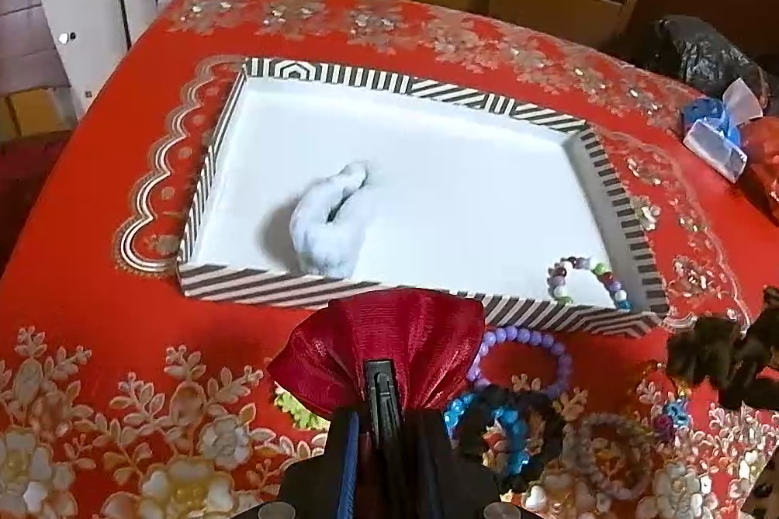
- If a crop mistakenly cut the part of the striped white tray at (250, 278) out of the photo, which half was kept, left or right?
(a) left (b) right
- (b)
- If a curtain were drawn across the photo starting from the right edge, would the striped white tray at (250, 278) be hidden before the centre is?
(a) no (b) yes
- (a)
